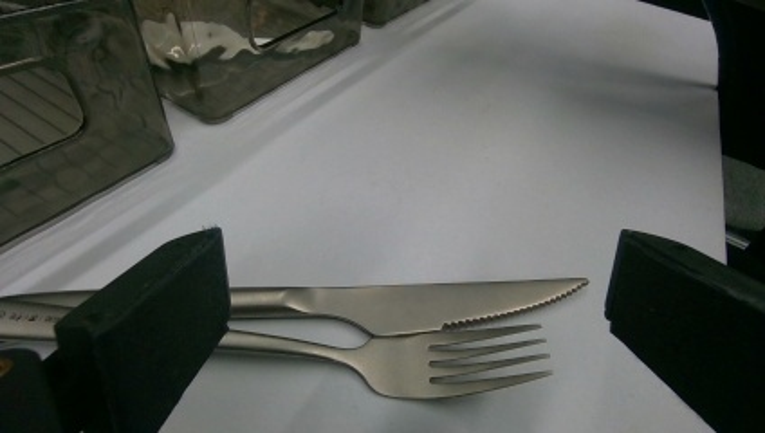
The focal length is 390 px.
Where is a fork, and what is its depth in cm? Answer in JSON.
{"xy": [410, 365], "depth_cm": 14.1}
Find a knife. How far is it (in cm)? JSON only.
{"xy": [392, 311], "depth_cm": 15.5}
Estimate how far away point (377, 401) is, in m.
0.133
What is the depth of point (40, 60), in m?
0.132
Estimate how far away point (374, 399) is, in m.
0.133
